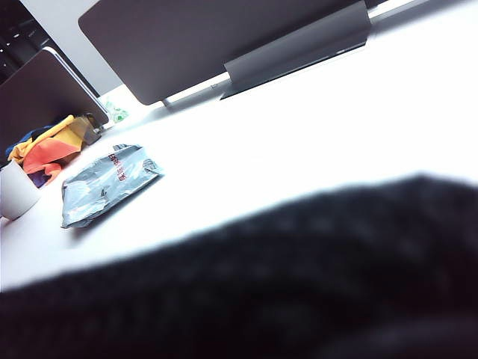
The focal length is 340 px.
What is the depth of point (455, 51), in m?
0.471
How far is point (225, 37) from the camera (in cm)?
86.8
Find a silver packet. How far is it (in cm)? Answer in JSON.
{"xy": [104, 184], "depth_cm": 70.0}
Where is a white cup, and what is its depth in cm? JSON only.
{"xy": [14, 191], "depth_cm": 101.6}
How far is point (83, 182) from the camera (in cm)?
73.0
